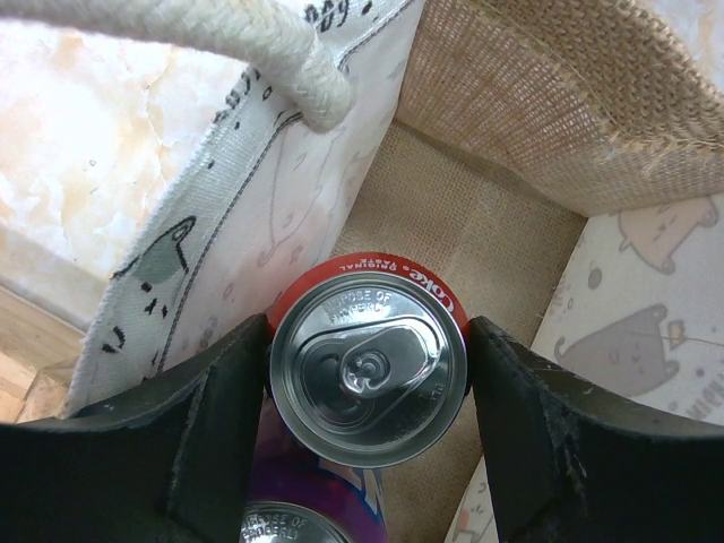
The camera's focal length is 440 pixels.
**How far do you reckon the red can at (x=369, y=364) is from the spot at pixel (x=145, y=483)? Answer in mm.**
approx. 66 millimetres

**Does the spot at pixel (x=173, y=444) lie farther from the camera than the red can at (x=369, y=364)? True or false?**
false

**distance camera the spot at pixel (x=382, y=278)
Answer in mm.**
approx. 123 millimetres

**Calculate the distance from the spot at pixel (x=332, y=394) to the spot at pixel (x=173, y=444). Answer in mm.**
approx. 53 millimetres

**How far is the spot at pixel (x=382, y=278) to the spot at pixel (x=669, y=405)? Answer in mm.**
approx. 100 millimetres

